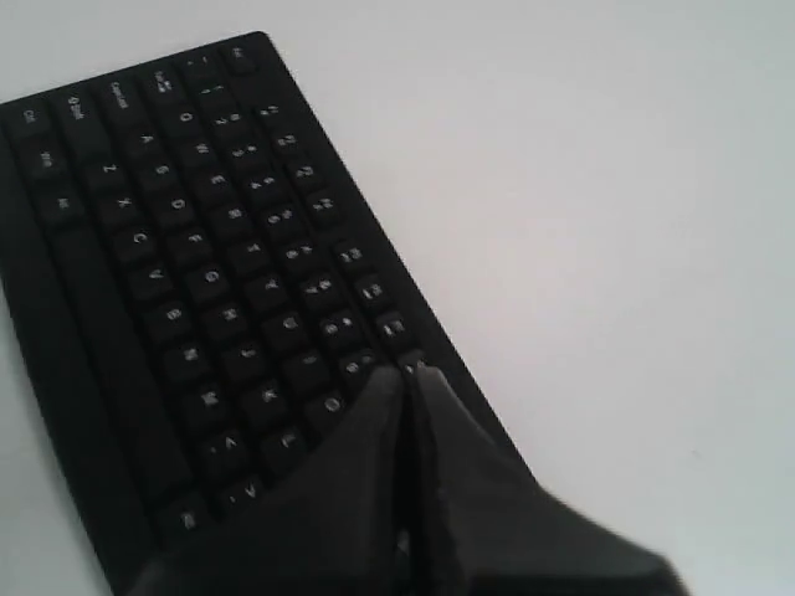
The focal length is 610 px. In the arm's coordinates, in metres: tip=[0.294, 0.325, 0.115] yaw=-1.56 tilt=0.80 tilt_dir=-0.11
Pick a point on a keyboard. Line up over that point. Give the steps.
Keyboard: pixel (188, 248)
Where the gripper would land: (350, 504)
Offset right in the image ≈ -0.073 m
Offset up in the image ≈ 0.097 m
Image right, in the arm's axes = (cos(yaw), sin(yaw)) = (cos(-1.56), sin(-1.56)) = (0.011, -1.000)
Image up, in the arm's axes = (-sin(yaw), cos(yaw)) = (1.000, 0.011)
Move = offset right × image right + offset up × image up = -0.073 × (0.011, -1.000) + 0.097 × (1.000, 0.011) = (0.096, 0.074) m
New position = tip + move = (0.294, 0.325) + (0.096, 0.074) = (0.390, 0.399) m
Distance to move = √(0.096² + 0.074²) = 0.121 m
Lined up before moving (within 0.02 m)? 0.121 ≥ 0.02, so no
